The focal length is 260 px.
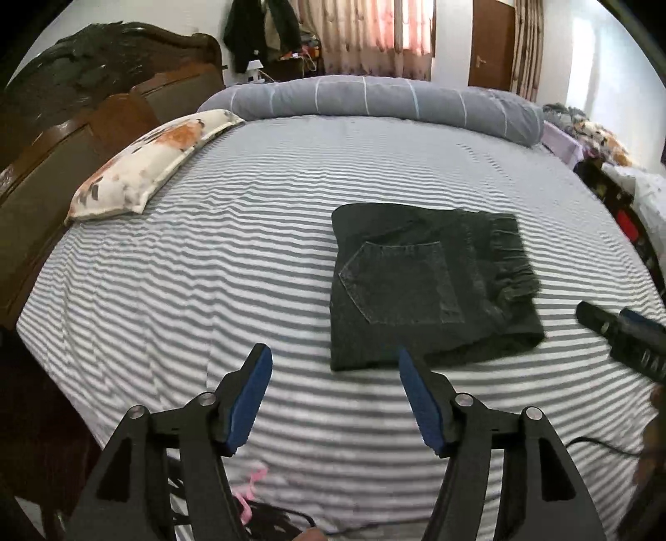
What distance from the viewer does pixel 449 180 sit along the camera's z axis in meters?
0.502

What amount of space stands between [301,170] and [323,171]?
0.048 meters

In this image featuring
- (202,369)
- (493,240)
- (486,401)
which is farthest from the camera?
(493,240)

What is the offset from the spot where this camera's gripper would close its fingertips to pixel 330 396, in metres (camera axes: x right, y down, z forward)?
(-0.003, 0.079, 0.108)

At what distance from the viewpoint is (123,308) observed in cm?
30.5

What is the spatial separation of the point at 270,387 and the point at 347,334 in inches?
3.93

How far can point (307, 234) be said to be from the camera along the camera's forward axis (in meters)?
0.386

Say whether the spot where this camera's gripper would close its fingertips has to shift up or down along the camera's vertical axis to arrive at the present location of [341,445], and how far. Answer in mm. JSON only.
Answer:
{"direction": "down", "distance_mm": 120}

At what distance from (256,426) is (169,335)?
166 millimetres

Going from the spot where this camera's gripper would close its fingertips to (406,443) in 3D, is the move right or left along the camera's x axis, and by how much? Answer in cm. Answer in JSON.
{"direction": "right", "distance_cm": 7.0}

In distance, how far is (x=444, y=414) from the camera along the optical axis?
72mm

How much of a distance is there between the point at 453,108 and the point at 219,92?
3.391 ft

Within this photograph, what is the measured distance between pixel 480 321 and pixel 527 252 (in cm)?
21.7

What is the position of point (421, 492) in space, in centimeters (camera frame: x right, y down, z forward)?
(8.3, 20.2, 17.4)

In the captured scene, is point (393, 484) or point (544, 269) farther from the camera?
point (544, 269)

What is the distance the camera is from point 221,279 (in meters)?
0.333

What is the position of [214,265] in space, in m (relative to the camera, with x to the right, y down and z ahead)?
(-0.175, -0.023, 0.350)

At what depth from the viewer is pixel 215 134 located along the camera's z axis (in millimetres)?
732

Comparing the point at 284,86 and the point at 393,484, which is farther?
the point at 284,86

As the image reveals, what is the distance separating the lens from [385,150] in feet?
1.971

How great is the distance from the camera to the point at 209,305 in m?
0.308

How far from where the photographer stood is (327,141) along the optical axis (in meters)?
0.651

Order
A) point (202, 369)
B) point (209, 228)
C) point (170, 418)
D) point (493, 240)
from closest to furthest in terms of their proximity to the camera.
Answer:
1. point (170, 418)
2. point (202, 369)
3. point (493, 240)
4. point (209, 228)

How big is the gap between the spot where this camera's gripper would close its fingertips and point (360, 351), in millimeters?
139

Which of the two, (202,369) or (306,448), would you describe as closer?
(306,448)

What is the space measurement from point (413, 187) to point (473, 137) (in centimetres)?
58.4

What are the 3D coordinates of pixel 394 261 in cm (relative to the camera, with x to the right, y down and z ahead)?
(7.6, -2.5, 31.6)
